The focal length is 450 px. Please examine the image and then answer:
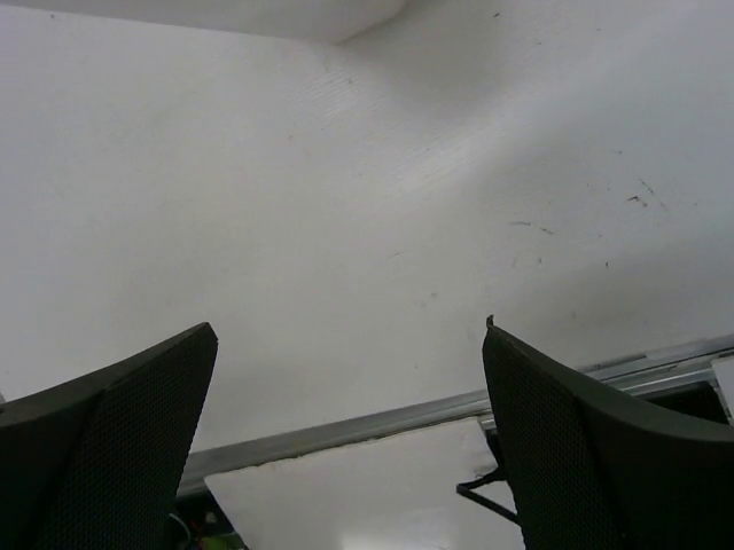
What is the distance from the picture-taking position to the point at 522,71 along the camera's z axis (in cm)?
34.2

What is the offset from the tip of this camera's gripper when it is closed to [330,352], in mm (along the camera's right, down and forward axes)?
(-33, 60, 339)

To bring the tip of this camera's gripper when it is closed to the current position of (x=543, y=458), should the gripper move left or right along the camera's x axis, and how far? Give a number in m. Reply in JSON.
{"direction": "right", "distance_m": 0.045}

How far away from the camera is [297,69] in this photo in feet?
1.314

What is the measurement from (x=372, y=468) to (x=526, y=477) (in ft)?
1.452

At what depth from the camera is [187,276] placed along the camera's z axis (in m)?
0.524

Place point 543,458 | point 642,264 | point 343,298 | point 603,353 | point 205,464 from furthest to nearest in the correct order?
point 205,464, point 343,298, point 603,353, point 642,264, point 543,458

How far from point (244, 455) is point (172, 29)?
1.642 ft

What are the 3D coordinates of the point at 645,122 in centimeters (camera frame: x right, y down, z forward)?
(20.3, -11.7, 32.5)

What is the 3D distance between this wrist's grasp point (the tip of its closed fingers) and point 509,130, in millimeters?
278

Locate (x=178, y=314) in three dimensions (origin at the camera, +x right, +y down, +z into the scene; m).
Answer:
(-0.232, 0.040, 0.549)

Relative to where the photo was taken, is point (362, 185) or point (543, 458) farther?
point (362, 185)

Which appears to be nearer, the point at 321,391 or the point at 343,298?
the point at 343,298

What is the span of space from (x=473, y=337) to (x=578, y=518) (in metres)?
0.351

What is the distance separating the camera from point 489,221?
0.387 metres

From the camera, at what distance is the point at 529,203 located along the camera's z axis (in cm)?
37.1

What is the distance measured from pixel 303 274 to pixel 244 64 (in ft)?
0.681

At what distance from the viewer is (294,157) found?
1.410ft

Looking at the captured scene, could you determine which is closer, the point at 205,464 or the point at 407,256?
the point at 407,256

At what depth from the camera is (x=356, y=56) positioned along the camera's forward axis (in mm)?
380

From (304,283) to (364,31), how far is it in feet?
0.793

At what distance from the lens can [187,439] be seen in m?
0.130

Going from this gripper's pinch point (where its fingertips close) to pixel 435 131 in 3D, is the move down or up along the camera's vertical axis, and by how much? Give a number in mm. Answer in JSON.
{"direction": "up", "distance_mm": 144}

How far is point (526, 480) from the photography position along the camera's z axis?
0.355 ft

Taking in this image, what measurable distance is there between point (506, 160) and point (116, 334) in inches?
21.09

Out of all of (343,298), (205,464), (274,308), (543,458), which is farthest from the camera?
(205,464)

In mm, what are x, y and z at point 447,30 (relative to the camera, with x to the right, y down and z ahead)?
(63, -198, 350)
